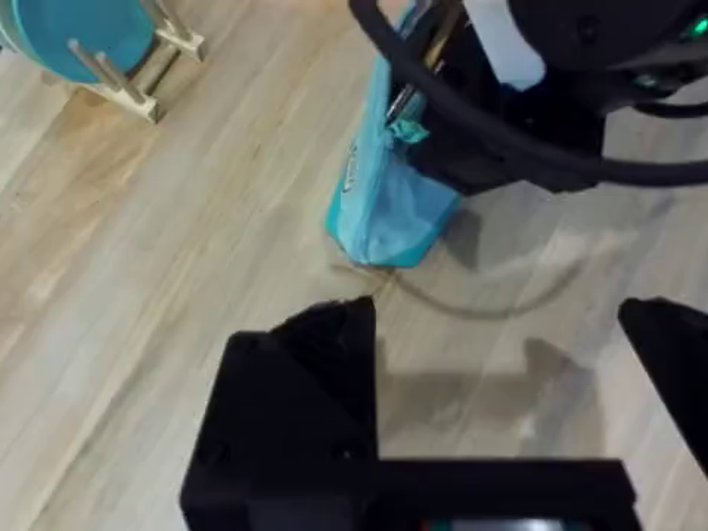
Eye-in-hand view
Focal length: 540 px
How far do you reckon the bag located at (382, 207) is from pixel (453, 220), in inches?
3.6 in
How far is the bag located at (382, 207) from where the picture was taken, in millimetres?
340 mm
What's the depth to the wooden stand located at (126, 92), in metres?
0.429 m
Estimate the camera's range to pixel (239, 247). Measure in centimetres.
42.3 cm
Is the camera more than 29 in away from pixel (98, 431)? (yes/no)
no
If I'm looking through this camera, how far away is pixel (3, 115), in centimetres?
47.7 cm
